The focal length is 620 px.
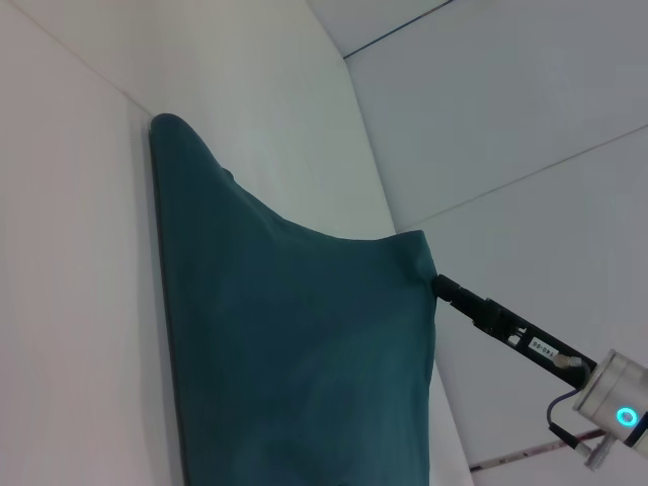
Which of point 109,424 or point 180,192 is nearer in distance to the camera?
point 109,424

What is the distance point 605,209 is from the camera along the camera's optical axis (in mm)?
894

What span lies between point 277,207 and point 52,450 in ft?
1.15

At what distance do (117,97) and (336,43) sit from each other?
852mm

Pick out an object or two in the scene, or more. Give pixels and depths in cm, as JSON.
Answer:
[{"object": "wall", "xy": [528, 92], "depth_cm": 101.6}]

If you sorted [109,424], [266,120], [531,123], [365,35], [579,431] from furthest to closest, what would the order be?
[365,35] > [531,123] > [579,431] > [266,120] > [109,424]

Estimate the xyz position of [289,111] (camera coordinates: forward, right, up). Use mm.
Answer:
(723, -34, 159)

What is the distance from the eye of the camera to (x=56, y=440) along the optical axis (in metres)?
0.24

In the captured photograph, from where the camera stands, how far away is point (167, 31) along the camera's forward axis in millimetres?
493

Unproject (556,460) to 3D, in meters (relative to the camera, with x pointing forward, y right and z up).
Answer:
(0.814, 0.312, -0.278)

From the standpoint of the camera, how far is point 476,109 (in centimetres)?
104.9

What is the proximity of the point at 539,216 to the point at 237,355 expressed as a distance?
711 mm

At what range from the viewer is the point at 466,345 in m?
0.92

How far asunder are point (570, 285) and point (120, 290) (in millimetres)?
729

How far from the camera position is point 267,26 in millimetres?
783

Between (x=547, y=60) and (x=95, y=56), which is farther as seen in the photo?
(x=547, y=60)

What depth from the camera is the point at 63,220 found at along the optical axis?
0.29 meters

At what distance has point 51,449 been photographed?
0.24 metres
